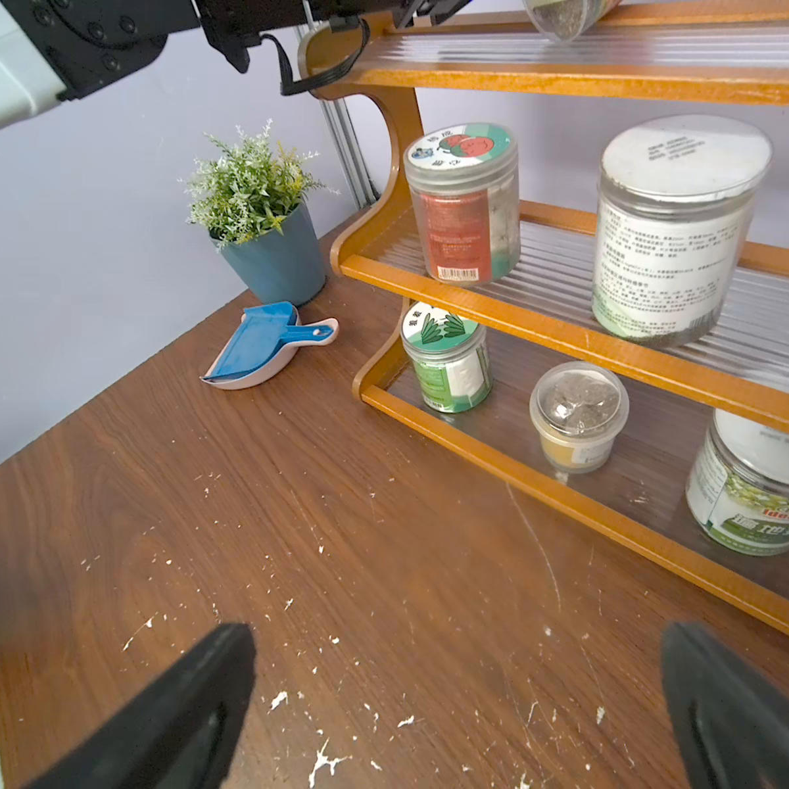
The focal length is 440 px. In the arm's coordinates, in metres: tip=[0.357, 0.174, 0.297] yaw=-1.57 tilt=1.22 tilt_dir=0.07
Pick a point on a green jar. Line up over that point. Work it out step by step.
Green jar: pixel (446, 359)
Going straight down, the gripper lands at: (504, 779)
Gap right in the picture: about -0.021 m
Gap up in the picture: about 0.281 m
Picture right, in the arm's axes = (cos(yaw), sin(yaw)) = (cos(-1.57), sin(-1.57)) = (0.001, -1.000)
Picture up, in the arm's axes = (-sin(yaw), cos(yaw)) = (1.000, 0.001)
Move = gap right * picture right + gap up * picture up = -0.021 * (0.001, -1.000) + 0.281 * (1.000, 0.001) = (0.281, 0.021) m
New position = tip + move = (0.357, 0.174) + (0.281, 0.021) = (0.638, 0.195) m
Length of the move = sqrt(0.281^2 + 0.021^2) = 0.282 m
Lined up before moving (within 0.02 m)? 0.282 >= 0.02, so no
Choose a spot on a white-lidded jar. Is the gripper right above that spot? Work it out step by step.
White-lidded jar: pixel (669, 225)
Going straight down, the gripper lands at: (504, 779)
Gap right in the picture: about 0.117 m
Gap up in the picture: about 0.192 m
Picture right, in the arm's axes = (cos(yaw), sin(yaw)) = (cos(-1.57), sin(-1.57)) = (0.001, -1.000)
Picture up, in the arm's axes = (-sin(yaw), cos(yaw)) = (1.000, 0.001)
Move = gap right * picture right + gap up * picture up = 0.117 * (0.001, -1.000) + 0.192 * (1.000, 0.001) = (0.192, -0.117) m
New position = tip + move = (0.357, 0.174) + (0.192, -0.117) = (0.549, 0.057) m
Length of the move = sqrt(0.192^2 + (-0.117)^2) = 0.225 m
Lined up (within 0.02 m)? 0.225 >= 0.02, so no
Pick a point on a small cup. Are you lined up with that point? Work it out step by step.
Small cup: pixel (576, 416)
Going straight down, the gripper lands at: (504, 779)
Gap right in the picture: about 0.086 m
Gap up in the picture: about 0.217 m
Picture right, in the arm's axes = (cos(yaw), sin(yaw)) = (cos(-1.57), sin(-1.57)) = (0.001, -1.000)
Picture up, in the arm's axes = (-sin(yaw), cos(yaw)) = (1.000, 0.001)
Move = gap right * picture right + gap up * picture up = 0.086 * (0.001, -1.000) + 0.217 * (1.000, 0.001) = (0.217, -0.086) m
New position = tip + move = (0.357, 0.174) + (0.217, -0.086) = (0.574, 0.088) m
Length of the move = sqrt(0.217^2 + (-0.086)^2) = 0.233 m
Lined up (within 0.02 m)? 0.233 >= 0.02, so no
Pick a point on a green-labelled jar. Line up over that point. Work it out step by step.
Green-labelled jar: pixel (770, 485)
Going straight down, the gripper lands at: (504, 779)
Gap right in the picture: about 0.180 m
Gap up in the picture: about 0.123 m
Picture right, in the arm's axes = (cos(yaw), sin(yaw)) = (cos(-1.57), sin(-1.57)) = (0.001, -1.000)
Picture up, in the arm's axes = (-sin(yaw), cos(yaw)) = (1.000, 0.001)
Move = gap right * picture right + gap up * picture up = 0.180 * (0.001, -1.000) + 0.123 * (1.000, 0.001) = (0.123, -0.180) m
New position = tip + move = (0.357, 0.174) + (0.123, -0.180) = (0.480, -0.006) m
Length of the move = sqrt(0.123^2 + (-0.180)^2) = 0.218 m
Lined up before moving (within 0.02 m)? 0.218 >= 0.02, so no
